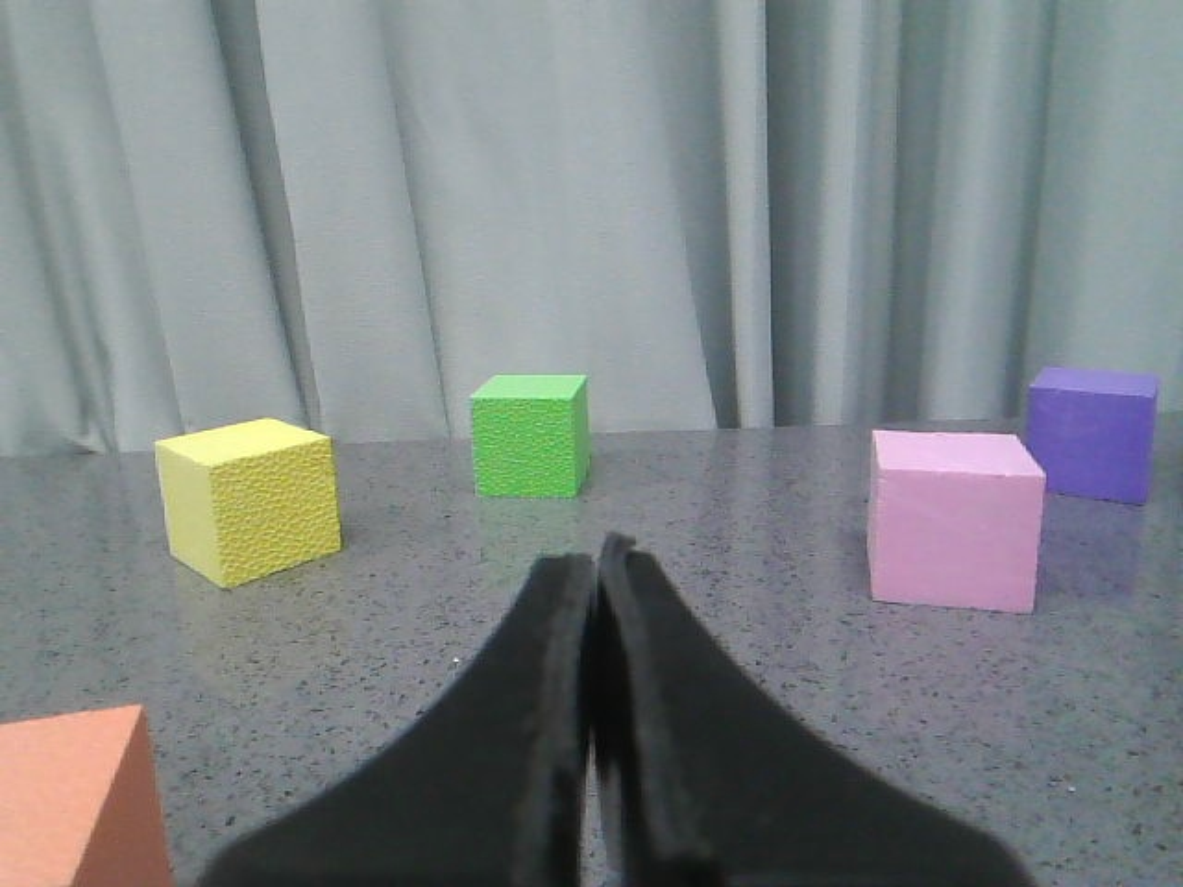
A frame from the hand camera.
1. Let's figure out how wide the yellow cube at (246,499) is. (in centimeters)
About 8.7 centimeters.
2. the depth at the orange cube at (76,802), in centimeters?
About 18.0 centimeters.
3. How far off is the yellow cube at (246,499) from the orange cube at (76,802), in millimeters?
About 247 millimeters.
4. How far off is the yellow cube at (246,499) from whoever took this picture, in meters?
About 0.417 meters.
